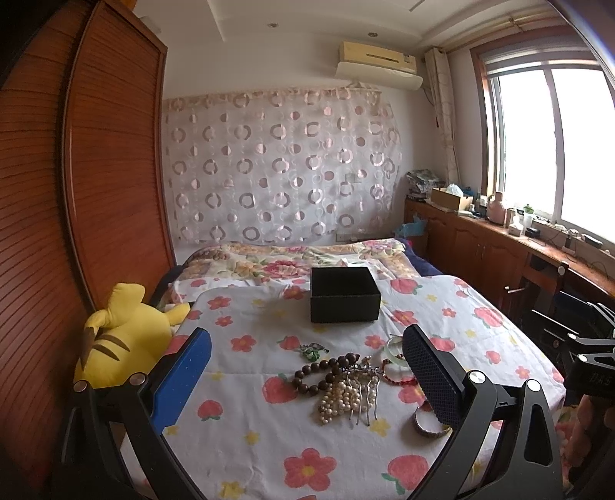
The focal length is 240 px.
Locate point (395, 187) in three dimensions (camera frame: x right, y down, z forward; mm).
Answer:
(905, -760, 2221)

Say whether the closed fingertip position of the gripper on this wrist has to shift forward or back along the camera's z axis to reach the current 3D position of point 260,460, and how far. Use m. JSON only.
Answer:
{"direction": "forward", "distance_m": 0.054}

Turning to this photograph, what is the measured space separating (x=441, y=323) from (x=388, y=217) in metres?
2.10

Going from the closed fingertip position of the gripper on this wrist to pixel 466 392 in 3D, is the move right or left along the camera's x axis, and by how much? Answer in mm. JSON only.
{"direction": "right", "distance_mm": 54}

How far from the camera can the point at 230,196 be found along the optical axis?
2057 mm

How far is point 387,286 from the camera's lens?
0.55 m

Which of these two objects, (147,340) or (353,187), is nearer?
(147,340)

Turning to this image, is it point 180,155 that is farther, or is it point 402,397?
point 180,155

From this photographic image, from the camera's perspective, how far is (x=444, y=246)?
174.7cm

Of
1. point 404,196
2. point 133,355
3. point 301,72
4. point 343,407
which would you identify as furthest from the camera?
point 404,196

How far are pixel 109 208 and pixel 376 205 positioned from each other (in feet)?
7.19

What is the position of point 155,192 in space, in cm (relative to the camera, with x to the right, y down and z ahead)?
(-82.2, -37.6, 104.7)

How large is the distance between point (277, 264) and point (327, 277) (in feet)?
2.82

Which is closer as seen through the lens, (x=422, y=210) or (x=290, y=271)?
(x=290, y=271)

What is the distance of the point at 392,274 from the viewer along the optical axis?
3.922 feet

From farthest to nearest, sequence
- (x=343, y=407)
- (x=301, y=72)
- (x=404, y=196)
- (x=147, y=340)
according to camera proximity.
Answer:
(x=404, y=196) > (x=301, y=72) > (x=147, y=340) > (x=343, y=407)

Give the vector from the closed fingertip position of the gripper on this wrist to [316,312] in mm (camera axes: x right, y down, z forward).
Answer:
(17, 55, 284)

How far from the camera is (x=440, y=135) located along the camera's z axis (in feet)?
6.10

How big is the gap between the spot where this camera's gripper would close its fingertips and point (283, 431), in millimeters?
190

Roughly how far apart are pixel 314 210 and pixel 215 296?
5.977ft

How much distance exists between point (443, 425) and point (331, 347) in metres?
0.22

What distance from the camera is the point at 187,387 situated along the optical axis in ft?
0.26

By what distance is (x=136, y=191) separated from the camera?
2.821 ft

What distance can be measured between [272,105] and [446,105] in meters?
1.66

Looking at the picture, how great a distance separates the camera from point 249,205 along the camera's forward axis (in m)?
2.12

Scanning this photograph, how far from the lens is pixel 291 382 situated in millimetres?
297

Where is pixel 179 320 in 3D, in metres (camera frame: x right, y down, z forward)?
(-0.421, 0.194, 0.683)
